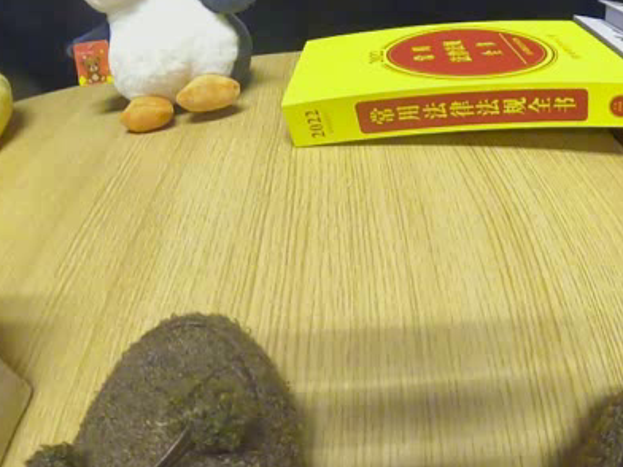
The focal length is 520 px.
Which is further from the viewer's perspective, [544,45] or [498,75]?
[544,45]

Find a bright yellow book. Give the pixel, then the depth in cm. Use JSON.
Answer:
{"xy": [464, 83], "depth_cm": 33.2}

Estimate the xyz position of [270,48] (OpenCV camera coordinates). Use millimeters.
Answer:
(-48, -281, 646)

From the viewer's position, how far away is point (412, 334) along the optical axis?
0.23 metres

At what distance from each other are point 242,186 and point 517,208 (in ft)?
0.58

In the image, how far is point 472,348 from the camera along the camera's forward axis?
0.22 metres

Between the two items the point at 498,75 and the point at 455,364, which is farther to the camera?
the point at 498,75

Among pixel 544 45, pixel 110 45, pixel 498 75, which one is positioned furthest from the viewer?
pixel 110 45

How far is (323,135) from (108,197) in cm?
16.2

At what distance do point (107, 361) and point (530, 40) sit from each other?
41.9 cm

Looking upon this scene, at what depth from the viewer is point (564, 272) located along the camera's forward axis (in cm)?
25.1

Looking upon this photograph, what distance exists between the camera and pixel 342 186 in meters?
0.33

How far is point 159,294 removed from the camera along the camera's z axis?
0.890 ft

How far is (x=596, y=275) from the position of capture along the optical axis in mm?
247

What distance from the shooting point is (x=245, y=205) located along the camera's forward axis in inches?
12.96

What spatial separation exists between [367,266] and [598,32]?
39.8 centimetres

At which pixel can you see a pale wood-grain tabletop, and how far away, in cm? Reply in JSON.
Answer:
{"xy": [447, 258], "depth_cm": 27.0}

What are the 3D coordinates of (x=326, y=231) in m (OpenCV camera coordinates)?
(0.009, -0.002, 0.299)

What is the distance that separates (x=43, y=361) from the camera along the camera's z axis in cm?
23.9
